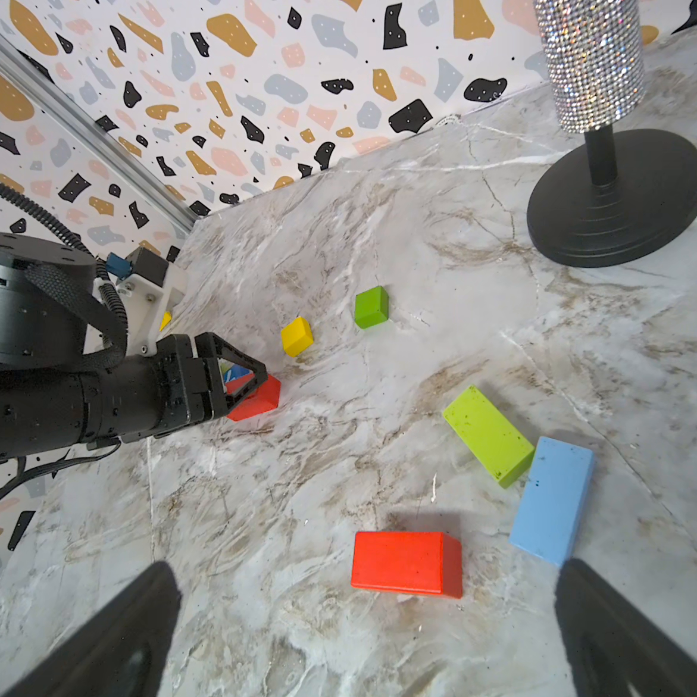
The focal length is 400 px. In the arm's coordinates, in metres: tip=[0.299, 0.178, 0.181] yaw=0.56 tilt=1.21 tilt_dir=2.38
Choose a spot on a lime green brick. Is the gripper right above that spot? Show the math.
Lime green brick: pixel (488, 435)
Going straight down, the gripper lands at: (537, 638)
Gap right in the image ≈ 0.000 m
Gap up in the image ≈ 0.099 m
Image right, in the arm's axes = (cos(yaw), sin(yaw)) = (cos(0.56), sin(0.56)) = (0.847, 0.531)
Image up, in the arm's axes = (-sin(yaw), cos(yaw)) = (-0.531, 0.847)
Move = gap right × image right + gap up × image up = 0.000 × (0.847, 0.531) + 0.099 × (-0.531, 0.847) = (-0.053, 0.084) m
Target = tip + move = (0.299, 0.178) + (-0.053, 0.084) = (0.246, 0.262) m
Distance to move = √((-0.053)² + 0.084²) = 0.099 m
Lined up (within 0.02 m)? 0.099 ≥ 0.02, so no
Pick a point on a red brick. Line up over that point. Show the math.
Red brick: pixel (405, 565)
Going straight down, the gripper lands at: (537, 638)
Gap right in the image ≈ -0.057 m
Gap up in the image ≈ 0.033 m
Image right, in the arm's axes = (cos(yaw), sin(yaw)) = (cos(0.56), sin(0.56)) = (0.847, 0.531)
Image up, in the arm's axes = (-sin(yaw), cos(yaw)) = (-0.531, 0.847)
Move = gap right × image right + gap up × image up = -0.057 × (0.847, 0.531) + 0.033 × (-0.531, 0.847) = (-0.066, -0.002) m
Target = tip + move = (0.299, 0.178) + (-0.066, -0.002) = (0.233, 0.176) m
Distance to move = √((-0.066)² + (-0.002)²) = 0.066 m
Already lined up (within 0.02 m)? 0.066 ≥ 0.02, so no
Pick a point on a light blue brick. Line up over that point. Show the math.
Light blue brick: pixel (553, 499)
Going straight down, the gripper lands at: (537, 638)
Gap right in the image ≈ 0.027 m
Gap up in the image ≈ 0.056 m
Image right, in the arm's axes = (cos(yaw), sin(yaw)) = (cos(0.56), sin(0.56)) = (0.847, 0.531)
Image up, in the arm's axes = (-sin(yaw), cos(yaw)) = (-0.531, 0.847)
Move = gap right × image right + gap up × image up = 0.027 × (0.847, 0.531) + 0.056 × (-0.531, 0.847) = (-0.007, 0.062) m
Target = tip + move = (0.299, 0.178) + (-0.007, 0.062) = (0.292, 0.240) m
Distance to move = √((-0.007)² + 0.062²) = 0.062 m
Already lined up (within 0.02 m)? 0.062 ≥ 0.02, so no
